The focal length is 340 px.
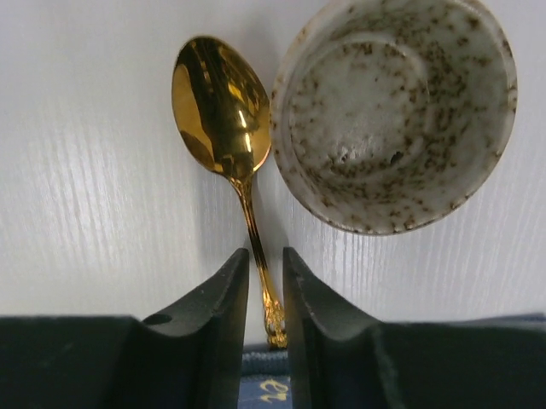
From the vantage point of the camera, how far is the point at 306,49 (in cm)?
8.9

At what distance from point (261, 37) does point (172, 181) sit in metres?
0.064

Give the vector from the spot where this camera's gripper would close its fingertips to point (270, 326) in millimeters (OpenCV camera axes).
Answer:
(3, 37, 10)

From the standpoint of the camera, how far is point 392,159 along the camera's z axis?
13.4 centimetres

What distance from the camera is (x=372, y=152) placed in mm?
131

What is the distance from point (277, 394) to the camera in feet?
0.540

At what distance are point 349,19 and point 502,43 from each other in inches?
1.64

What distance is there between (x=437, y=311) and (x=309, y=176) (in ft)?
0.340

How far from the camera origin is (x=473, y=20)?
0.287 feet

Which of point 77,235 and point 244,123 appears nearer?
point 244,123

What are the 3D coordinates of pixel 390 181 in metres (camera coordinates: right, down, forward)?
(0.046, -0.010, 0.131)

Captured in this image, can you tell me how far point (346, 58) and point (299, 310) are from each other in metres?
0.090

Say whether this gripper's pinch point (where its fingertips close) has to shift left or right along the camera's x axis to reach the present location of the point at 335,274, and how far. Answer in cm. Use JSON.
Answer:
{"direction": "right", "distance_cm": 3.3}

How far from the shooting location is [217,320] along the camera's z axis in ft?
0.237

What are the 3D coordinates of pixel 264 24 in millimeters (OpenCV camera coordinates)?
(-3, -65, 118)

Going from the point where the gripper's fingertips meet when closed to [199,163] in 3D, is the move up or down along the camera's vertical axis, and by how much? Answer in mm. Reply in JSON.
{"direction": "up", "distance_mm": 37}

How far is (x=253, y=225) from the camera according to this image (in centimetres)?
13.9

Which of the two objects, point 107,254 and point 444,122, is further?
point 107,254

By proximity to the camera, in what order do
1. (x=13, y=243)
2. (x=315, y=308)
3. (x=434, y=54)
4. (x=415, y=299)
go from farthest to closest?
1. (x=415, y=299)
2. (x=13, y=243)
3. (x=434, y=54)
4. (x=315, y=308)

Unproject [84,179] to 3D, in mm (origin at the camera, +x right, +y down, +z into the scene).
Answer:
(-76, -11, 133)

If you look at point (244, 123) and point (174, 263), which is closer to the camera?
point (244, 123)

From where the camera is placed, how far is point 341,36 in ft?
0.376

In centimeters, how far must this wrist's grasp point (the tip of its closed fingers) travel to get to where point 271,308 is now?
2.8

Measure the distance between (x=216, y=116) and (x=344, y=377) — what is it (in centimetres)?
9.7

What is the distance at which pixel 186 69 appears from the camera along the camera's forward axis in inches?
4.39

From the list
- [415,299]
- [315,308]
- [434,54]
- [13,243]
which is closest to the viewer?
[315,308]

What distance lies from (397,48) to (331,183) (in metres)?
0.054
